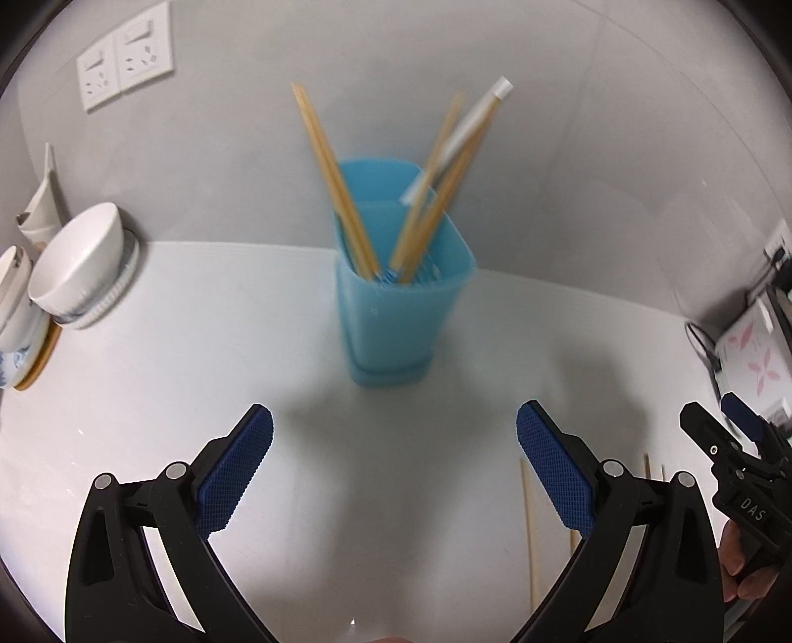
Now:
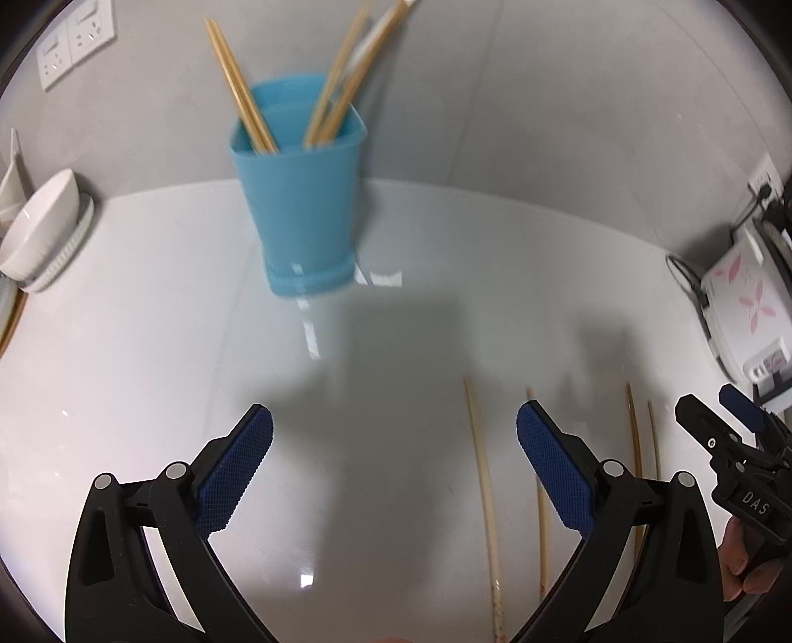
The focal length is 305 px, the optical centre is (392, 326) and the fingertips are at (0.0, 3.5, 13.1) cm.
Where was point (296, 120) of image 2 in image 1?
[388, 218]
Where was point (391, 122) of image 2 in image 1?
[461, 209]
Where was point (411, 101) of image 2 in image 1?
[484, 194]
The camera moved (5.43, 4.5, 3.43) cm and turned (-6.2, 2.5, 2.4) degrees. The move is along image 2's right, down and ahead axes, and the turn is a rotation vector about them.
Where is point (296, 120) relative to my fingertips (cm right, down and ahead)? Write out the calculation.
In image 1: (388, 218)
Lens distortion: too large to triangulate
Depth ≈ 17.7 cm
Right of the camera ≈ -7.0 cm
Down from the camera ≈ -15.0 cm
From the fingertips = (right, down, depth) − fingertips = (-7.0, -15.0, 17.7) − (0.0, 3.5, 13.1) = (-7.0, -18.5, 4.6) cm
Is that point where the fingertips would close? no
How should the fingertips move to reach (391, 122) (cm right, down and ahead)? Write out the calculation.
In image 1: (461, 209)
Lens distortion: too large to triangulate
Depth ≈ 25.2 cm
Right of the camera ≈ -0.1 cm
Down from the camera ≈ -20.1 cm
From the fingertips = (right, down, depth) − fingertips = (-0.1, -20.1, 25.2) − (0.0, 3.5, 13.1) = (-0.1, -23.6, 12.1) cm
Is that point where the fingertips would close? no
